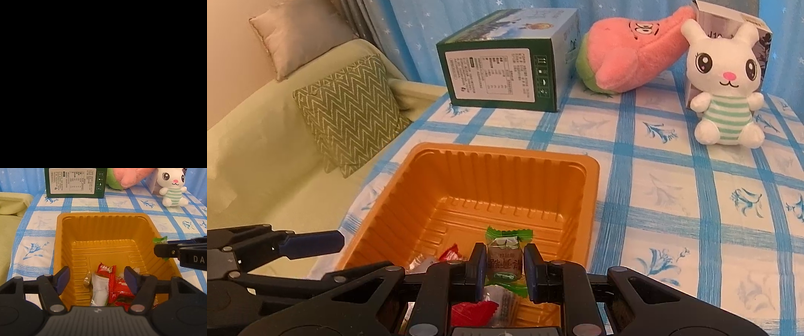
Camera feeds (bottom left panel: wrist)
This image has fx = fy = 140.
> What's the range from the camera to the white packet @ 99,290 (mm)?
229
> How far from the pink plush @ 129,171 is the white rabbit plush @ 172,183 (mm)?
170
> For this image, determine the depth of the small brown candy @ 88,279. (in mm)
243
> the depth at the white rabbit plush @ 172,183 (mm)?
412
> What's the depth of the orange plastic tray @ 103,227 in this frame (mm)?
311
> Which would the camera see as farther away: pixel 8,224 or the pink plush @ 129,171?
pixel 8,224
